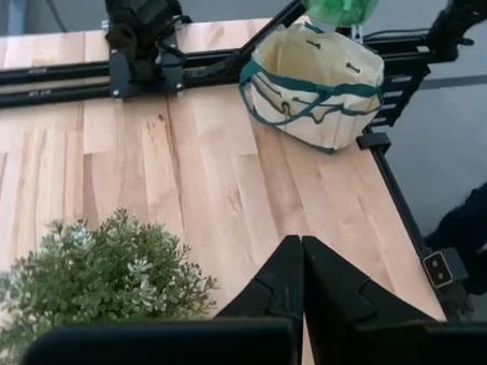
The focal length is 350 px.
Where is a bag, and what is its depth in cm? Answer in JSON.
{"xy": [312, 73], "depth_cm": 51.3}
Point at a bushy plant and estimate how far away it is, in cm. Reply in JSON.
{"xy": [111, 273], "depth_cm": 29.3}
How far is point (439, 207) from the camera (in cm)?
156.4
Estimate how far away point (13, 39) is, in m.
0.659
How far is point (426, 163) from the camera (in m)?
1.681
